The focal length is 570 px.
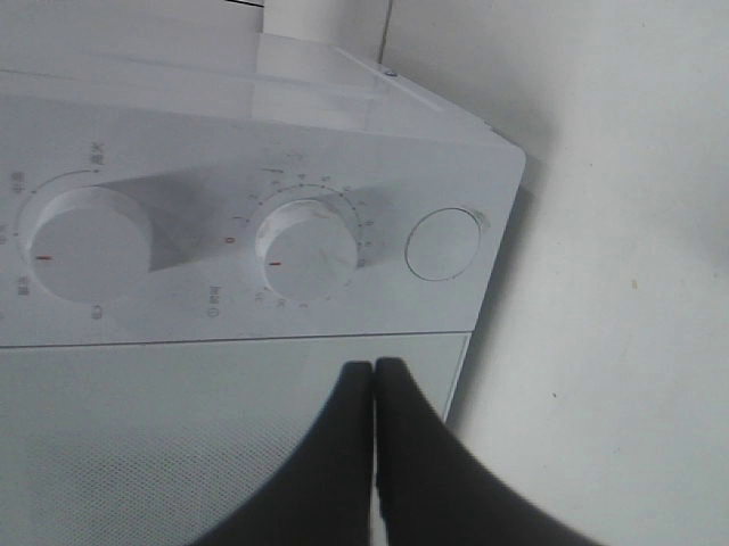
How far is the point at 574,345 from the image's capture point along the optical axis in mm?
219

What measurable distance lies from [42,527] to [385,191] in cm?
21.2

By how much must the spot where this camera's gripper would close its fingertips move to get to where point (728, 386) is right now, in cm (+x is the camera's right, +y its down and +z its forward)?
(10.1, 0.6, 3.9)

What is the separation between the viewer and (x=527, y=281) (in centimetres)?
25.2

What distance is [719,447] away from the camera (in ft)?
0.523

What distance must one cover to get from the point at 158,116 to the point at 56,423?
13.5 centimetres

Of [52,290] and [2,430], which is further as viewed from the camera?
[2,430]

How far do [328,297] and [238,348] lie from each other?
4.4cm

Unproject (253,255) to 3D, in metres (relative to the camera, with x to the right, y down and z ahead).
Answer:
(-0.043, 0.001, 0.220)

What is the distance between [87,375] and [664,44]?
0.807 feet

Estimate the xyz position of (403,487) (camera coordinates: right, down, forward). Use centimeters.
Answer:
(0.5, 3.0, 7.4)

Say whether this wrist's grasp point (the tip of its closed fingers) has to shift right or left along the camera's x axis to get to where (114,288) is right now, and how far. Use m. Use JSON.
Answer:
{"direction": "left", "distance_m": 0.086}

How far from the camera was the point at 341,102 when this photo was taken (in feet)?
0.842

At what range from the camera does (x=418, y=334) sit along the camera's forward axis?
261mm

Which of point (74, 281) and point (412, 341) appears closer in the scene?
point (74, 281)

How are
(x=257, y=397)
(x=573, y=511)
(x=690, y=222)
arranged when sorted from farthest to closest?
(x=257, y=397) > (x=573, y=511) > (x=690, y=222)

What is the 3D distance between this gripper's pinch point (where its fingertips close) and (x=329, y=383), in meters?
0.146

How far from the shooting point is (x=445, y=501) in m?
0.070

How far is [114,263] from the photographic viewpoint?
0.193m

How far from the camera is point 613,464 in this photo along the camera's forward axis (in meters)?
0.195

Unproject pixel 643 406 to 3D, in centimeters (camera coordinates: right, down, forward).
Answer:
(9.0, 5.0, 18.6)

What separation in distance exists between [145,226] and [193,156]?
0.029 m

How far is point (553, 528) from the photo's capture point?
6.6 cm

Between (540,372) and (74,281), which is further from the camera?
(540,372)

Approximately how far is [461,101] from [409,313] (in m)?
0.141

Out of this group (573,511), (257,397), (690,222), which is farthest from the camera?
(257,397)

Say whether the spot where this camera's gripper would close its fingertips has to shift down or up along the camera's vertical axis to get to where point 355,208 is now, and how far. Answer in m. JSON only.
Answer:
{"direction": "up", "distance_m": 0.048}
